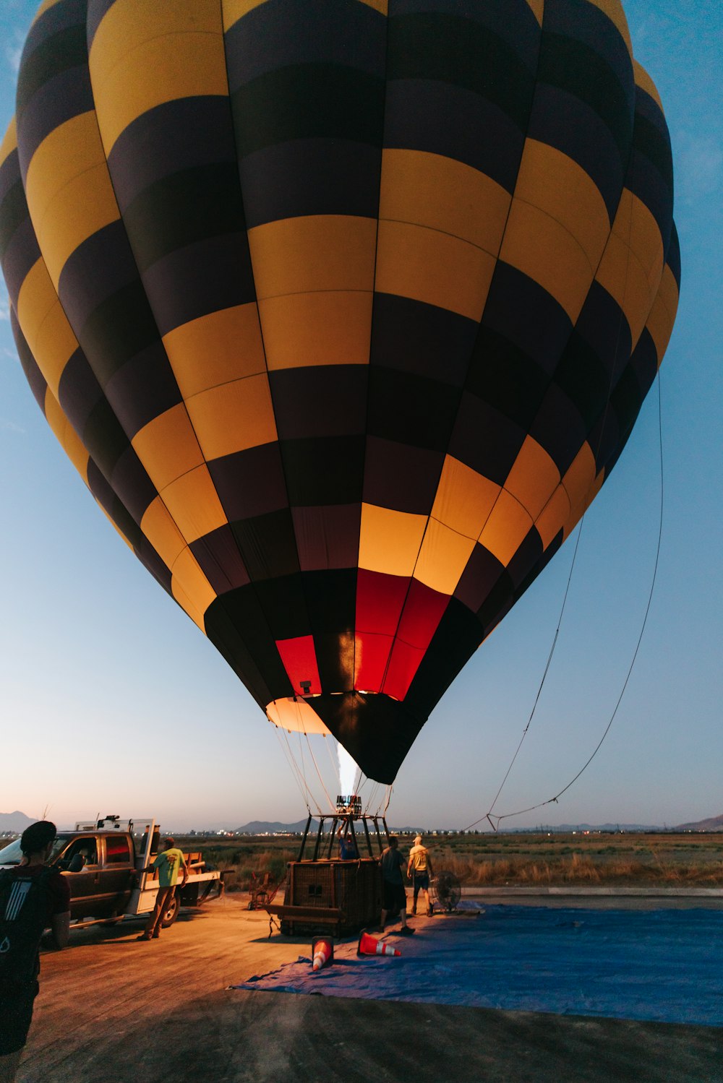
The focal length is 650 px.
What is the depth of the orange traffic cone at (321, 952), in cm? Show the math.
Edge pixels: (320, 936), (320, 970)
Physical size ≈ 30.0 cm
Apparent size = 970 - 936 = 34 px
Depth = focal length × physical size / apparent size = 650 × 30.0 / 34 = 573.5 cm
